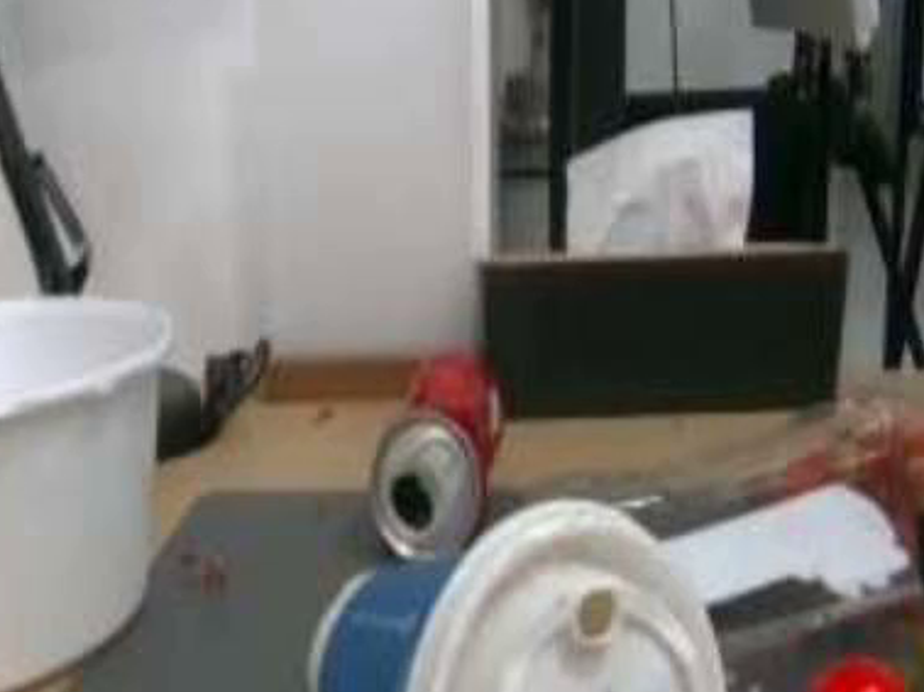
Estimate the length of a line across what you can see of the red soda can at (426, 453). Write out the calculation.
True span ≈ 5.1 cm
Edges: (381, 443), (490, 468)
Apparent span = sqrt((490 - 381)^2 + (468 - 443)^2) = 112 px
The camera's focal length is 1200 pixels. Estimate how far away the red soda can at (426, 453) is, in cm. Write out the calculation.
Depth = focal length * true span / apparent span = 1200 * 5.1 / 112 = 54.6 cm
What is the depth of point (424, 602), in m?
0.32
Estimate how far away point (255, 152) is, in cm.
84.4
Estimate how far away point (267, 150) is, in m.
0.83
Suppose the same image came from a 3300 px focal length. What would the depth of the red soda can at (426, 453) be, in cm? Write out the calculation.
Depth = focal length * true span / apparent span = 3300 * 5.1 / 112 = 150.3 cm
